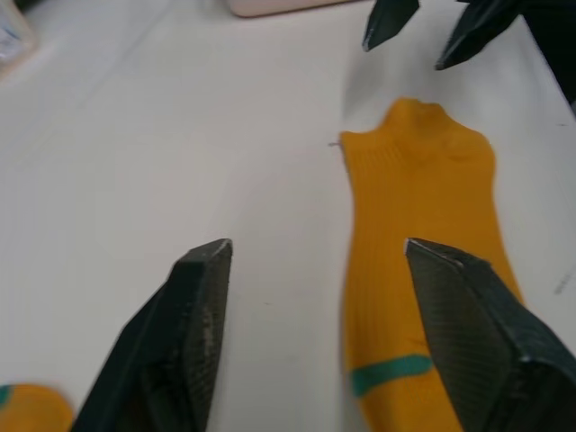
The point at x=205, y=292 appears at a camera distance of 2.8 inches.
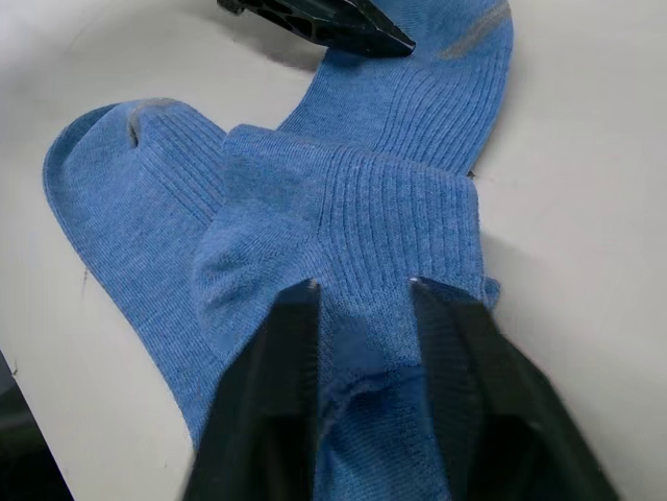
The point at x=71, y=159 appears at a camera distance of 7.2 inches.
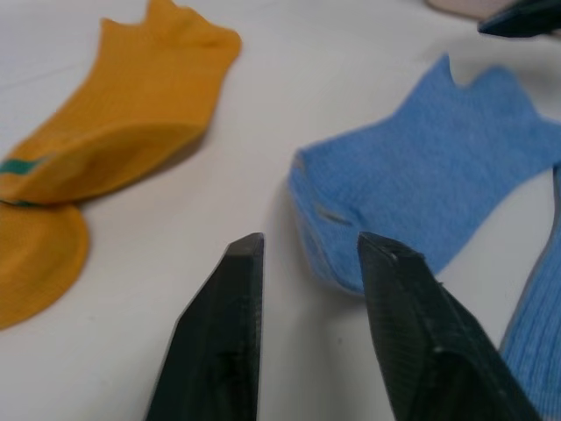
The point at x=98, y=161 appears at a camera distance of 5.6 inches.
